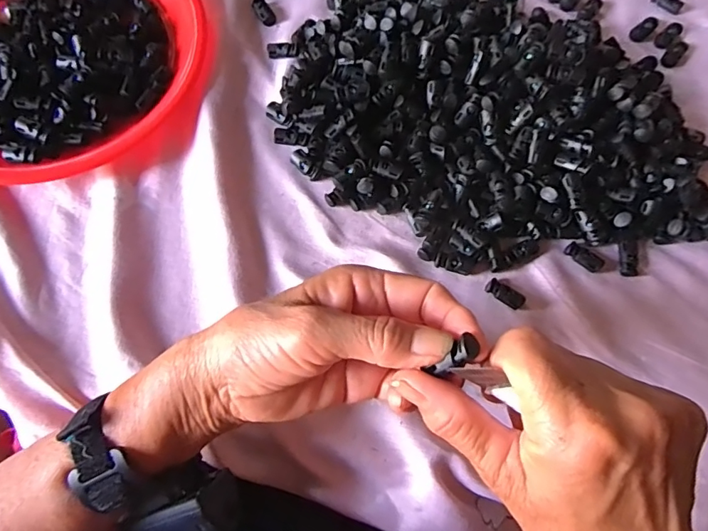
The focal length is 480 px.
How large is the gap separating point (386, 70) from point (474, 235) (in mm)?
144

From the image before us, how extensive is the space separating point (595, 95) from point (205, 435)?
37.1 cm

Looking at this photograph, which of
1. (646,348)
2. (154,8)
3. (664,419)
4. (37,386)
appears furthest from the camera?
(154,8)

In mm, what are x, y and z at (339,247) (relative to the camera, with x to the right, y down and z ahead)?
(-11, -14, 364)

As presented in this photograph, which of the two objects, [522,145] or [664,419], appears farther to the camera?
[522,145]

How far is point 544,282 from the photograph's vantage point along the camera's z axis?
371 millimetres

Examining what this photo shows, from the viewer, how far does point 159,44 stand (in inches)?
15.53

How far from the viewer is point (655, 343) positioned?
36.7cm

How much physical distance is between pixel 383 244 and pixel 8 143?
29.3 centimetres

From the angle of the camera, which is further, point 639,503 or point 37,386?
point 37,386

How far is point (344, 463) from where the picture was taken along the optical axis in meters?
0.318

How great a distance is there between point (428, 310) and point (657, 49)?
383 mm

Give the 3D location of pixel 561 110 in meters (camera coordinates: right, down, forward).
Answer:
(0.155, -0.116, 0.378)

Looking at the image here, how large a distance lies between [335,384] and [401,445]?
0.090 m

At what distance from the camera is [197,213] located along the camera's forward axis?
35.6cm

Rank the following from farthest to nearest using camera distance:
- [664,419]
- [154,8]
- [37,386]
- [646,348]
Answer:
[154,8] → [646,348] → [37,386] → [664,419]

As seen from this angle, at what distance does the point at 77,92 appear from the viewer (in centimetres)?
35.6

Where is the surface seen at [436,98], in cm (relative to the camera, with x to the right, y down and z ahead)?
(6.4, -13.2, 38.8)

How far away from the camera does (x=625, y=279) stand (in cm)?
37.8

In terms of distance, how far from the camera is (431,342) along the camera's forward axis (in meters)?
0.213

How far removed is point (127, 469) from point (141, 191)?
20.8 centimetres

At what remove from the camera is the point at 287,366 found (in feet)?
0.700

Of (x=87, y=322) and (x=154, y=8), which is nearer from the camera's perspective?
(x=87, y=322)
